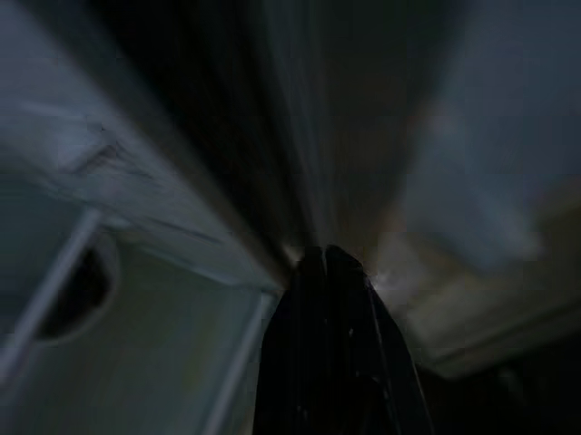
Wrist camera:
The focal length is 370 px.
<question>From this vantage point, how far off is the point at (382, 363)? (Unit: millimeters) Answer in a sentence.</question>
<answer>The point at (382, 363) is at a depth of 68 millimeters.</answer>
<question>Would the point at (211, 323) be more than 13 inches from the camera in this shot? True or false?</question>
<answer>true</answer>
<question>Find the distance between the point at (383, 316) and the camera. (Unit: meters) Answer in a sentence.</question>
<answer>The distance between the lens and the point at (383, 316) is 0.079 meters.</answer>
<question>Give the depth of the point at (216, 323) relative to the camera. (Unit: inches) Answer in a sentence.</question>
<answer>The estimated depth of the point at (216, 323) from the camera is 31.9 inches.</answer>
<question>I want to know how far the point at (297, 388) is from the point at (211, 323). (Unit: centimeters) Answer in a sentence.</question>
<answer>The segment joining the point at (297, 388) and the point at (211, 323) has a length of 79.8 centimeters.</answer>
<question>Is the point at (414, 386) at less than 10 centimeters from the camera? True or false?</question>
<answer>true</answer>
